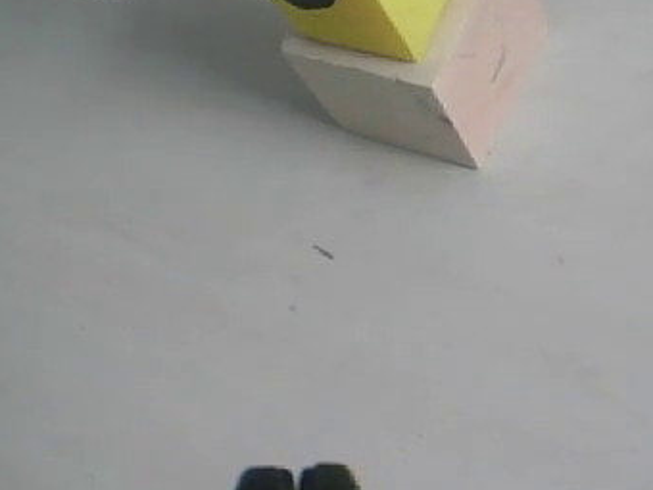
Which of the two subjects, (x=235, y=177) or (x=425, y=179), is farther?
(x=235, y=177)

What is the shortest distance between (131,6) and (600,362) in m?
0.360

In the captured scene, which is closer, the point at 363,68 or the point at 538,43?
the point at 363,68

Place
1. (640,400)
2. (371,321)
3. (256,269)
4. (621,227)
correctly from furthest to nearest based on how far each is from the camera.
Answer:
1. (256,269)
2. (371,321)
3. (621,227)
4. (640,400)

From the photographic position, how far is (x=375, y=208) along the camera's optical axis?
0.469 meters

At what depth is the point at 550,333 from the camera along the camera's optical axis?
412 mm

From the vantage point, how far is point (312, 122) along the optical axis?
50.3 centimetres

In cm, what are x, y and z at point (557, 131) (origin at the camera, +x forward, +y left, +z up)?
(44.6, -10.7, 5.2)

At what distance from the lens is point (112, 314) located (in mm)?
510

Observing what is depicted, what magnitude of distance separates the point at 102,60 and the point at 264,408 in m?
0.255

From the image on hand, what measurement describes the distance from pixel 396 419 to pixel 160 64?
26.5 cm

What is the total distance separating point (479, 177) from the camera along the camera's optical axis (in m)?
0.453

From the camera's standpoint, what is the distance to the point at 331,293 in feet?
1.514

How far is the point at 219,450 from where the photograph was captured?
454 mm

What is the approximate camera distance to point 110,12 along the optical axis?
594 mm

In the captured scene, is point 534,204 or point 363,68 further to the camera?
point 534,204

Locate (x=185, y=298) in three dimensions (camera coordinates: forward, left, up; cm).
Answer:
(49.4, 7.4, -2.8)

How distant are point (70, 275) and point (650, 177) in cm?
31.0

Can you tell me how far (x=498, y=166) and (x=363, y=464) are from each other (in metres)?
0.152

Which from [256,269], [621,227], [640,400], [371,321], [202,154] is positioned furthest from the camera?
[202,154]

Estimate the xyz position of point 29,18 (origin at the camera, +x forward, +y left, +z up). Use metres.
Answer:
(0.623, 0.195, 0.149)

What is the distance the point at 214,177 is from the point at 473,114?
15.6 centimetres

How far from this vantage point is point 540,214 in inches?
17.10
